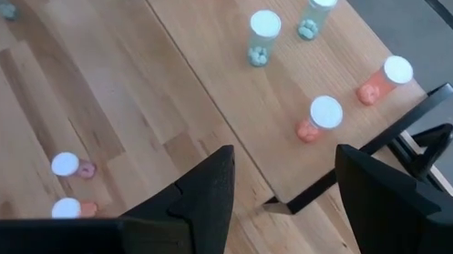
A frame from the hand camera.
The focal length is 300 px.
Q: In this photo, which edge of the pink bottle at <395, 74> faces toward the white cap at <325, 106>: left or right?
A: Left.
Q: If this photo were flipped top-to-bottom, would the white cap at <325, 106> appear to the right or left of the pink bottle at <395, 74>?
A: Left.
